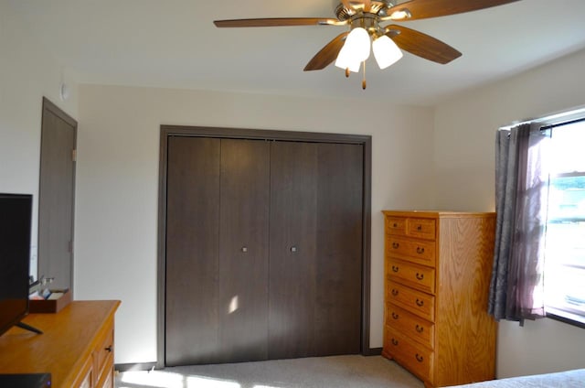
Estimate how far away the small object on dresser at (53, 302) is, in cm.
169.2
